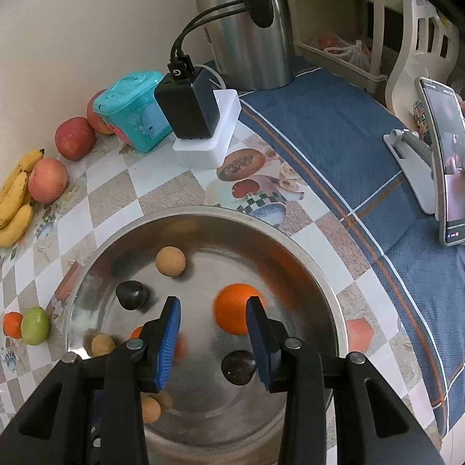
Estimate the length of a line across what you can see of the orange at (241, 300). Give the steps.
Physical size ≈ 3.6 cm
Edges: (222, 328), (252, 286)
Size in pixels = √((252 - 222)² + (328 - 286)²) = 52 px
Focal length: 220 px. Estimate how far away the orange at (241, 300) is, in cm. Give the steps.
Distance = focal length × physical size / size in pixels = 220 × 3.6 / 52 = 15.2 cm
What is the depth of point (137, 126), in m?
0.218
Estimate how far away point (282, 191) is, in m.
0.193
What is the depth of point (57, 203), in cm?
28.3
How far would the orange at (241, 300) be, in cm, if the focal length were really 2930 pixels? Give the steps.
Distance = focal length × physical size / size in pixels = 2930 × 3.6 / 52 = 202.8 cm
